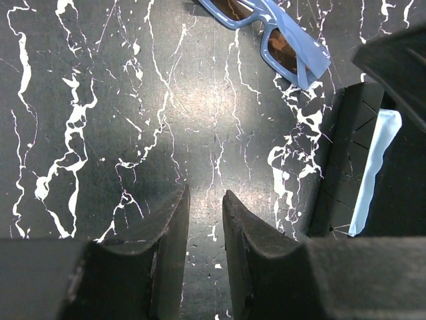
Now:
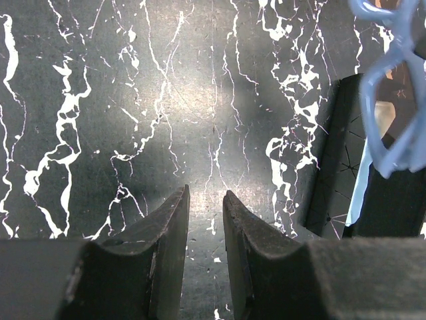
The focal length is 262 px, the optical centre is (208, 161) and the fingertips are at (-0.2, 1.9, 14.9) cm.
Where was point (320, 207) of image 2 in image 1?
[323, 217]
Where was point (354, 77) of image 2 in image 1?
[359, 85]
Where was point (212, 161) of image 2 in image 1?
[213, 169]
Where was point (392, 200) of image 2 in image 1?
[400, 211]
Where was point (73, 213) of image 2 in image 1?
[80, 217]
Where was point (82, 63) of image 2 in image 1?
[90, 75]
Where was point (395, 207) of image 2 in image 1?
[402, 218]
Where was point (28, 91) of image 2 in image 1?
[39, 102]
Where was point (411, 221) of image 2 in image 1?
[419, 234]
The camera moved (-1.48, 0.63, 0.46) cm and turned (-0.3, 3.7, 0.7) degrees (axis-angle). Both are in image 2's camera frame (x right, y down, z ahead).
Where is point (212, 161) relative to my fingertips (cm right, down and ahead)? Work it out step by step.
In image 1: (213, 169)
Lens distortion: small
Without the rotation = (213, 169) rotated by (0.3, -3.7, -0.7) degrees = (196, 168)
Parallax in x = 196 - 212 = -16 px
Pixels from centre = 196 - 208 = -12 px
Depth = (focal length · move right - pixels from centre · move ahead) / parallax = (262 · (-1.48) - (-12) · 0.46) / (-16) = (-387.76 - (-5.52)) / (-16) = -382.24 / (-16) = 23.9 cm
Right of the camera = (x - centre x) · depth / focal length = (212 - 208) · 23.9 / 262 = 0.4 cm
Down from the camera = (y - centre y) · depth / focal length = (161 - 161) · 23.9 / 262 = 0.0 cm
From the fingertips = (right, down, depth) - fingertips = (0.4, 0.0, 23.9) - (-0.2, 1.9, 14.9) = (0.6, -1.9, 9.0) cm
Would closing now pinch that exact spot? no
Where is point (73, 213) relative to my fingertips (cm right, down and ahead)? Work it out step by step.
In image 1: (80, 217)
Lens distortion: small
Without the rotation = (80, 217) rotated by (0.3, -3.7, -0.7) degrees = (59, 219)
Parallax in x = 59 - 73 = -14 px
Pixels from centre = 59 - 208 = -149 px
Depth = (focal length · move right - pixels from centre · move ahead) / parallax = (262 · (-1.48) - (-149) · 0.46) / (-14) = (-387.76 - (-68.54)) / (-14) = -319.22 / (-14) = 22.8 cm
Right of the camera = (x - centre x) · depth / focal length = (73 - 208) · 22.8 / 262 = -11.7 cm
Down from the camera = (y - centre y) · depth / focal length = (213 - 161) · 22.8 / 262 = 4.5 cm
From the fingertips = (right, down, depth) - fingertips = (-11.7, 4.5, 22.8) - (-0.2, 1.9, 14.9) = (-11.5, 2.6, 7.9) cm
Would closing now pinch that exact spot? no
